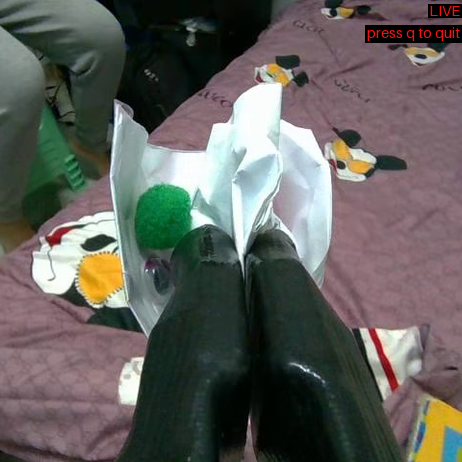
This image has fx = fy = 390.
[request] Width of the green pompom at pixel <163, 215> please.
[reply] 1.5 centimeters.
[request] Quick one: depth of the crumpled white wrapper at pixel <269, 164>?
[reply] 8.6 centimeters.
